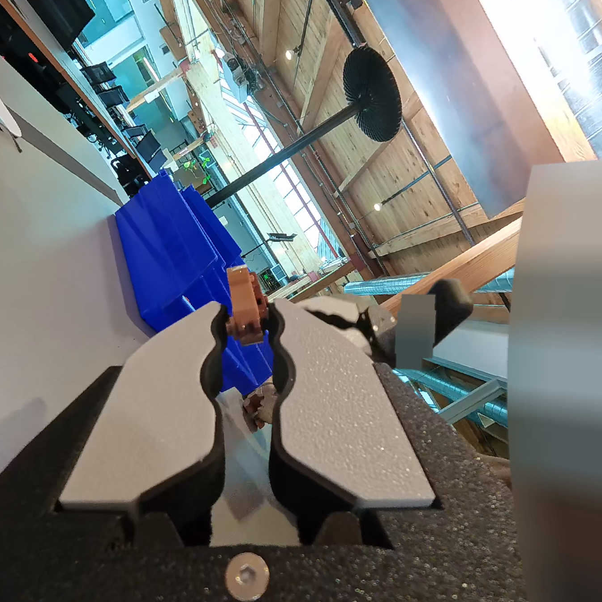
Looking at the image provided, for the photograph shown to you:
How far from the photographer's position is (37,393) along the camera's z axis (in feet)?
0.49

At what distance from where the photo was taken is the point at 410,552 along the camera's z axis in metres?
0.06

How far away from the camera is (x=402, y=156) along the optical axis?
4.71 m

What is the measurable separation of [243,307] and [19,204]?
24.0 centimetres

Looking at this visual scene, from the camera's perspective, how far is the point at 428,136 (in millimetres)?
4057

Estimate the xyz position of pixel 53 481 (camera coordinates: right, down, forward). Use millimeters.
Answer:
(-45, 33, 57)

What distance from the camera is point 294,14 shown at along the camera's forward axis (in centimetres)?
499.7

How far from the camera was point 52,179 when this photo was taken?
0.35 meters

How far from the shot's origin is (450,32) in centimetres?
231.8

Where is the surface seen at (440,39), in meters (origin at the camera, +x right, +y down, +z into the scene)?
(0.734, -1.442, 2.296)

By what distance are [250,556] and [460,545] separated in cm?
3.3

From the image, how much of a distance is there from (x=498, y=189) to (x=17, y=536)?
9.092 ft

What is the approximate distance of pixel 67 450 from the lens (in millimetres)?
63

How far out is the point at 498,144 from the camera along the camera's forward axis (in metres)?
2.41

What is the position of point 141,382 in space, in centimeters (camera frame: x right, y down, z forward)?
(-4.0, 2.0, 8.3)
